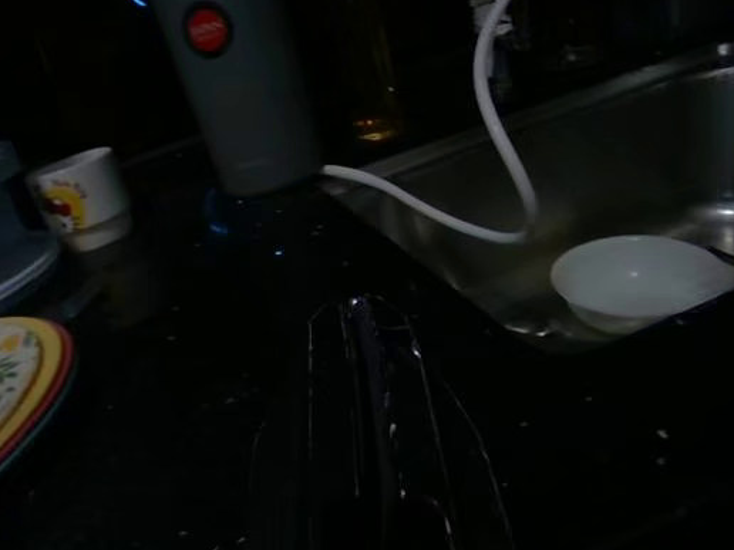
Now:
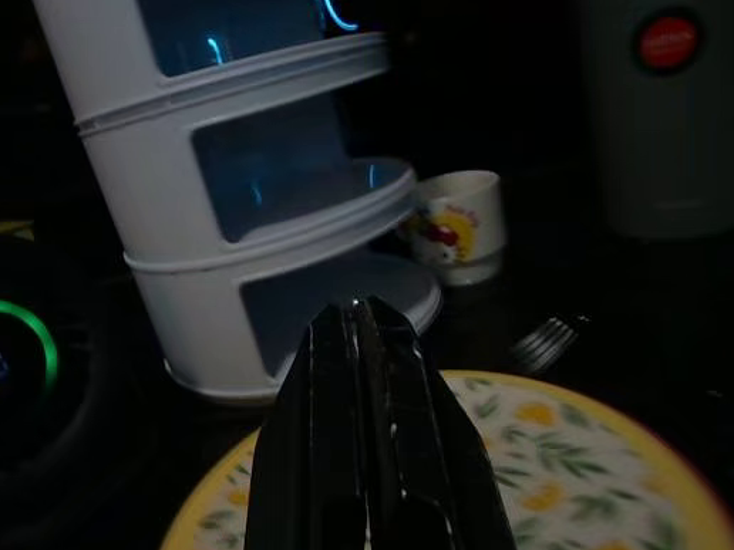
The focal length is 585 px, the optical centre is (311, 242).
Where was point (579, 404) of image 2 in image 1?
[37, 328]
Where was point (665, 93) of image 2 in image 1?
[217, 71]
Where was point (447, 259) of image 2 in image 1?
[67, 228]
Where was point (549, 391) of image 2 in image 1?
[29, 324]
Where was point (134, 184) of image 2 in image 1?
out of view
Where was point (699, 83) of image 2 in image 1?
[240, 62]
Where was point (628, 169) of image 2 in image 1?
[213, 137]
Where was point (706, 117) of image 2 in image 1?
[254, 90]
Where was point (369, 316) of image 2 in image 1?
on the gripper
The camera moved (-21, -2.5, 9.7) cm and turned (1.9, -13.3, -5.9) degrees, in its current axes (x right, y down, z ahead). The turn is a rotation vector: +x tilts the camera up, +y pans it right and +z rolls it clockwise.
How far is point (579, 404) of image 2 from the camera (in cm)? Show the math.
Same point in image 1: (37, 328)
Lens distortion: small
Corrected for the turn = (37, 328) rotated by (-1.9, 13.3, 5.9) degrees = (180, 321)
Disparity in x = 180 − 579 = -399 px
Pixels from centre = 180 − 311 = -131 px
Depth = (focal length × move right − pixels from centre × move ahead) / disparity = (585 × (-21) − (-131) × 9.7) / (-399) = (-12285 − (-1270.7)) / (-399) = -11014.3 / (-399) = 27.6 cm
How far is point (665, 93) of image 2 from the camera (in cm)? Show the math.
Same point in image 1: (217, 71)
Lens distortion: small
Corrected for the turn = (217, 71) rotated by (-1.9, 13.3, 5.9) degrees = (370, 91)
Disparity in x = 370 − 665 = -295 px
Pixels from centre = 370 − 311 = 59 px
Depth = (focal length × move right − pixels from centre × move ahead) / disparity = (585 × (-21) − 59 × 9.7) / (-295) = (-12285 − 572.3) / (-295) = -12857.3 / (-295) = 43.6 cm
